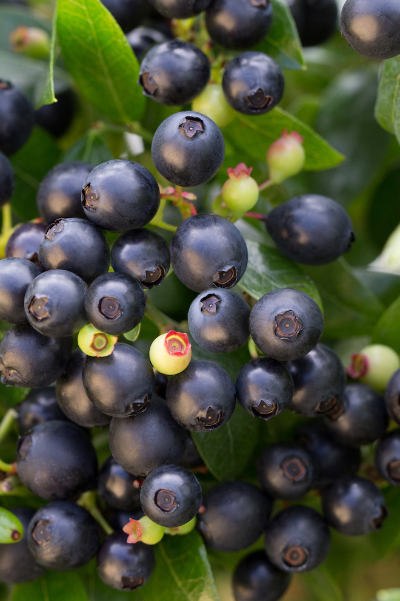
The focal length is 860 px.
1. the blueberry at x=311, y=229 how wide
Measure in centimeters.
Roughly 1.3 centimeters
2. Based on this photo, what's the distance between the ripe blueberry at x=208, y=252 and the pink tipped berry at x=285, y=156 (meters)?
Roughly 0.037 meters
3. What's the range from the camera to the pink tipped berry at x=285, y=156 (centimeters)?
Roughly 16.2 centimeters
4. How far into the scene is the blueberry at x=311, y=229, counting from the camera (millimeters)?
Roughly 156 millimeters
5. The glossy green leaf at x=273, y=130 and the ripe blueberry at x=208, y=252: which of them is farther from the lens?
The glossy green leaf
